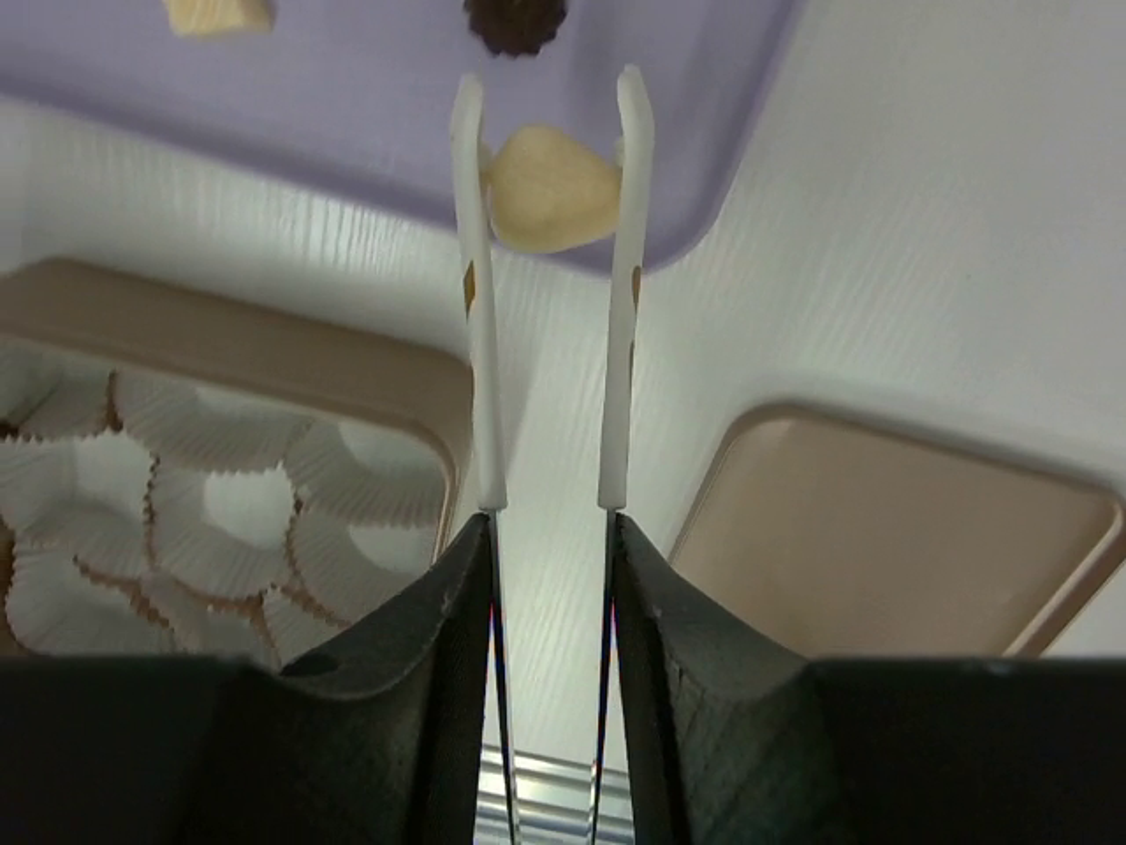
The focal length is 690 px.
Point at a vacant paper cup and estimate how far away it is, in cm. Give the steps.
Pixel: (208, 430)
Endpoints: (117, 407), (286, 448)
Size in pixels = √((286 − 117)² + (448 − 407)²) = 174 px
Physical size ≈ 6.2 cm
Depth = focal length × physical size / size in pixels = 690 × 6.2 / 174 = 24.6 cm
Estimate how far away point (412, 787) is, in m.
0.060
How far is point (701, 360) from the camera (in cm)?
26.5
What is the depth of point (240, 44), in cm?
21.3
